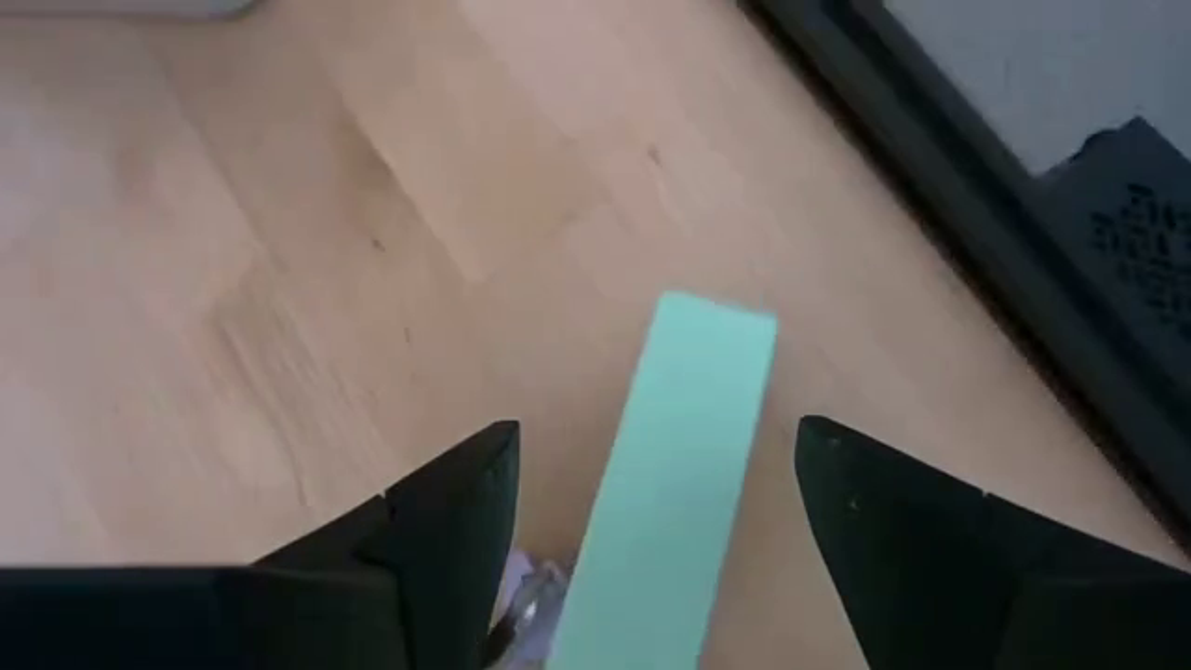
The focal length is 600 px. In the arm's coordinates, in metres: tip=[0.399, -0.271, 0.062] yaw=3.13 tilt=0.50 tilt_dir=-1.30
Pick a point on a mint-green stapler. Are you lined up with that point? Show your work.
Mint-green stapler: at (672, 486)
Spot straight below the gripper: (662, 436)
Error right in the image ≈ 0.002 m
Error up in the image ≈ -0.011 m
Image right, in the arm's axes = (cos(yaw), sin(yaw)) = (cos(3.13), sin(3.13)) = (-1.000, 0.012)
Image up, in the arm's axes = (-sin(yaw), cos(yaw)) = (-0.012, -1.000)
Move = error right × image right + error up × image up = 0.002 × (-1.000, 0.012) + (-0.011) × (-0.012, -1.000) = (-0.002, 0.011) m
Goal = tip + move = (0.399, -0.271) + (-0.002, 0.011) = (0.397, -0.260) m
Length of the move = √((-0.002)² + 0.011²) = 0.011 m
Lined up (within 0.02 m)? 0.011 < 0.02, so yes
